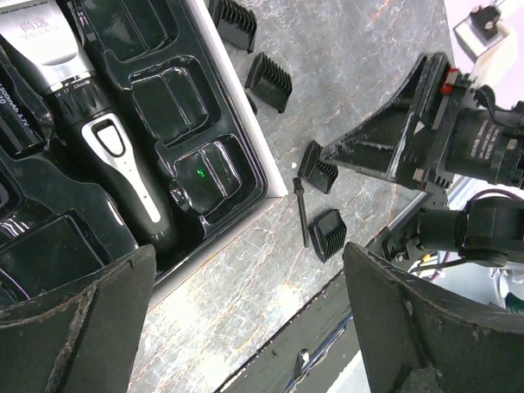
In an upside-down mirrored copy of this picture, flipped only top to bottom, which half holds the part of the black moulded tray at (164,79): right or left?
left
If a printed copy of the photo were rotated by 180 degrees once, where would the electric hair clipper at (35,36) be, left or right?
right
